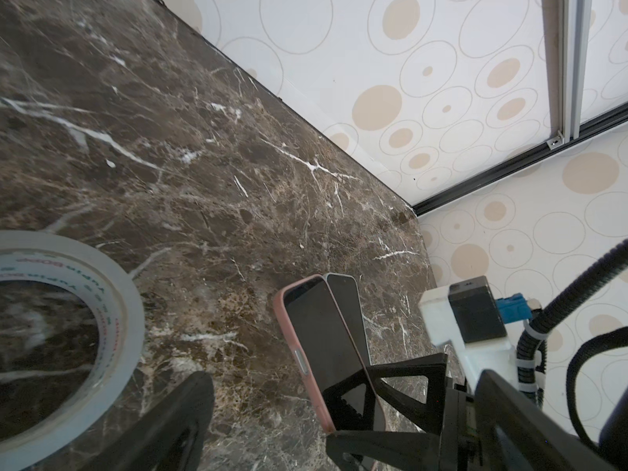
**Quick one: is the gripper right or left of the pink phone case @ (309, 381) in the frame?**
right

**To open up space between the gripper and the tape roll @ (71, 272), which way should the gripper move sideways?**
right

**Against the pink phone case @ (309, 381), is the tape roll @ (71, 272) down or up in the picture?**
up

